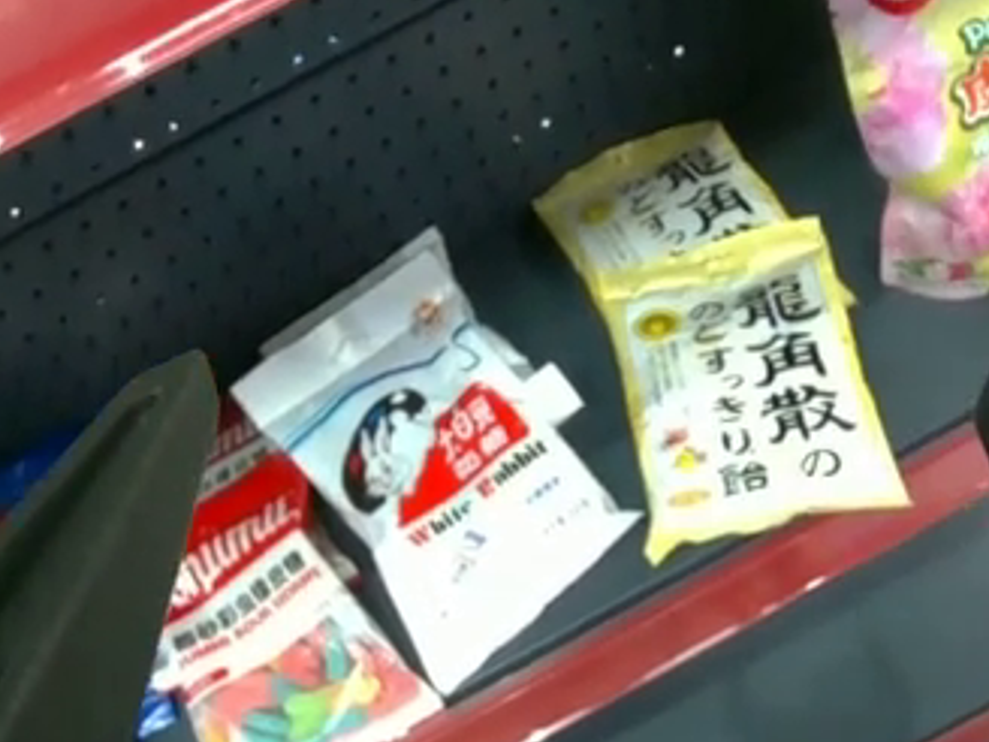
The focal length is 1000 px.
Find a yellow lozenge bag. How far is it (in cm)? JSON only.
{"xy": [749, 399], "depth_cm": 53.1}
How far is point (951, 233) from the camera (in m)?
0.523
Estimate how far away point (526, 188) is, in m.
0.658
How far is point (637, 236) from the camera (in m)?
0.617
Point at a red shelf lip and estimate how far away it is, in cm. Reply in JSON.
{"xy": [794, 559], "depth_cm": 52.6}
